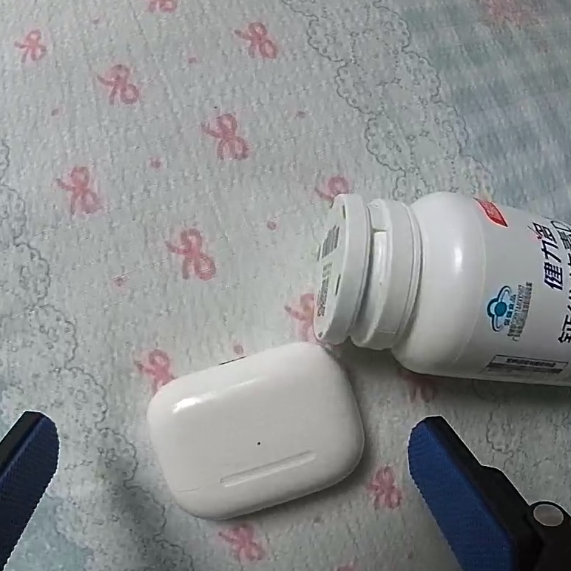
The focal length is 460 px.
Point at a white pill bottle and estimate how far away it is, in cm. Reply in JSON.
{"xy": [467, 286], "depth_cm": 9.1}
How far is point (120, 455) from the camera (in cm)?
13.1
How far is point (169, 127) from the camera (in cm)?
13.4
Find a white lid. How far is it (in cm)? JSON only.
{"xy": [344, 256], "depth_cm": 9.7}
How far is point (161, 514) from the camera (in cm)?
13.0
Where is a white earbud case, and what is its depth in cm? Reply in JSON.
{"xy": [262, 430], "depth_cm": 11.5}
